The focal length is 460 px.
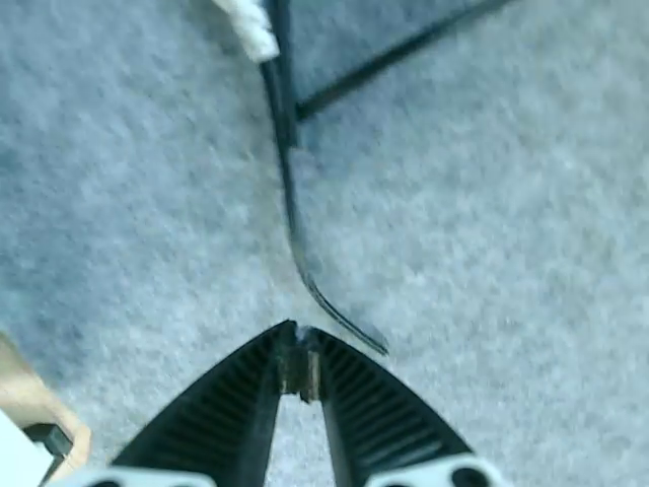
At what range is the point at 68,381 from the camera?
7.11 inches

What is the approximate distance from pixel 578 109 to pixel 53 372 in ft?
0.725

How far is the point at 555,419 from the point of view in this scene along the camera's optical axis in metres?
0.225

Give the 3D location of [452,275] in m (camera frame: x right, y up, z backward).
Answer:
(0.047, -0.013, -0.185)

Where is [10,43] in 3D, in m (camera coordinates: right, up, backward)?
(-0.097, 0.060, -0.136)

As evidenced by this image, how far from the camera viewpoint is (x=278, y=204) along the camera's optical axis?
0.164m

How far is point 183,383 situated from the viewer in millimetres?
188

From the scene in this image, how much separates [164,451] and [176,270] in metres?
0.098

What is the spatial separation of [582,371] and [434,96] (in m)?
0.149

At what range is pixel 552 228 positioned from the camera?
18.3 centimetres

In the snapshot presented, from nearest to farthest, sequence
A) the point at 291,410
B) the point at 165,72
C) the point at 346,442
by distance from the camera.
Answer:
the point at 346,442, the point at 165,72, the point at 291,410

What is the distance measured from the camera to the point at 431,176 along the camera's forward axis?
0.550ft

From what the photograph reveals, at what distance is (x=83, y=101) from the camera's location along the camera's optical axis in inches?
5.68

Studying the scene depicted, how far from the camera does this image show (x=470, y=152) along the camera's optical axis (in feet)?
0.546

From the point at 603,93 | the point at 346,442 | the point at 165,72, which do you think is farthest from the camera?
the point at 603,93

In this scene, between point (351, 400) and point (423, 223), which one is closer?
point (351, 400)

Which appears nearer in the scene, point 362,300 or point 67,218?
point 67,218

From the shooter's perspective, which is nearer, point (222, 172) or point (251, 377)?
point (251, 377)

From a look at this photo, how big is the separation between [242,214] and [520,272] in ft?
0.376

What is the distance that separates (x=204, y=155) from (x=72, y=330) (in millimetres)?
84

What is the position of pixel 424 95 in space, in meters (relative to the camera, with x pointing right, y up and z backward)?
(0.030, 0.051, -0.157)

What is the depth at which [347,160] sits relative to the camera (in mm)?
161
